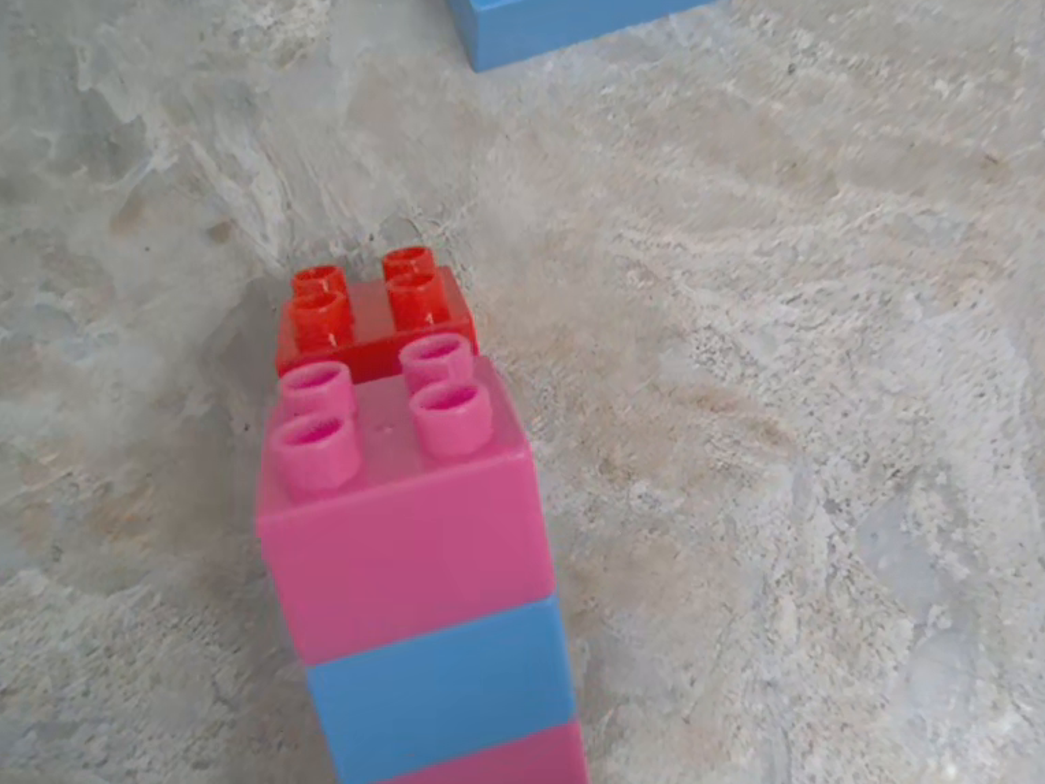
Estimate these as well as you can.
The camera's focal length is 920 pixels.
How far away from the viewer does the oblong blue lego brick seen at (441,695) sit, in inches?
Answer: around 4 inches
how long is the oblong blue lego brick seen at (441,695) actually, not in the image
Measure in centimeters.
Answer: around 3 centimeters
